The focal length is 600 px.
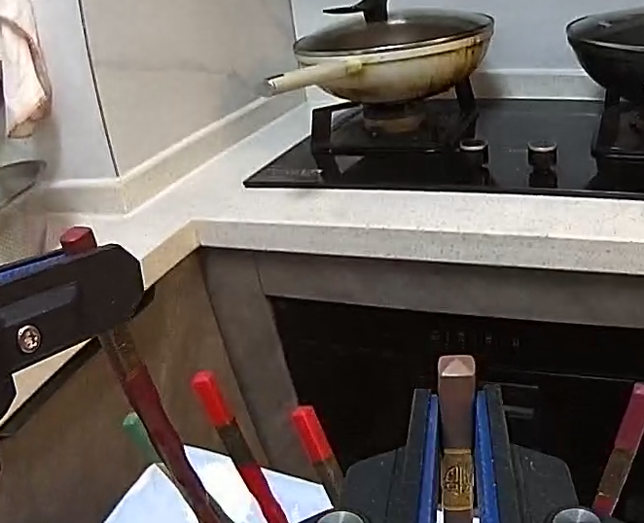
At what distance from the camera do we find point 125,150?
2.892ft

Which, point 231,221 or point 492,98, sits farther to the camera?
point 492,98

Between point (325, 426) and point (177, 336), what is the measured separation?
0.947 feet

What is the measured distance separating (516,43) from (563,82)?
4.76 inches

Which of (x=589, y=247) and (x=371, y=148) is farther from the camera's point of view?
(x=371, y=148)

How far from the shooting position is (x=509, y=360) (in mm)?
723

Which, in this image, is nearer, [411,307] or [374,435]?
[411,307]

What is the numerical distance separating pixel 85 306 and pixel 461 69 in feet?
2.697

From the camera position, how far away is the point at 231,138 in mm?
1093

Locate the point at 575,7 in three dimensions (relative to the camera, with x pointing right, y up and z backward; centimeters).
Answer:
(45.0, 47.9, -97.6)

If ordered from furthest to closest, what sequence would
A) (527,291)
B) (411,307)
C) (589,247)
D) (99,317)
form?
(411,307) → (527,291) → (589,247) → (99,317)

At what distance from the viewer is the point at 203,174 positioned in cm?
98.7

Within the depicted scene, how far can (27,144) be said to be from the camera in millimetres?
934

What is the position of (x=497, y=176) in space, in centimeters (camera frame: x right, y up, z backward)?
(22.5, 11.1, -75.3)

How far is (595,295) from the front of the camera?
24.40 inches

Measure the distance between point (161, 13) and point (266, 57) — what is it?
1.035 ft

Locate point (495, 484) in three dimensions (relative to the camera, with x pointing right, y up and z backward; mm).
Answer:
(26, -35, -87)

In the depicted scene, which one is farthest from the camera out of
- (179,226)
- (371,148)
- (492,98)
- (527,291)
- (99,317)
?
(492,98)

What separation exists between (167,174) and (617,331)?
707mm

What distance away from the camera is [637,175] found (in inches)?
26.76

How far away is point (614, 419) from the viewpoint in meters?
0.696

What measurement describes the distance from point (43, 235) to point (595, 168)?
0.774 meters

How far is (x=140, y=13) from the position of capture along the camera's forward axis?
863 mm
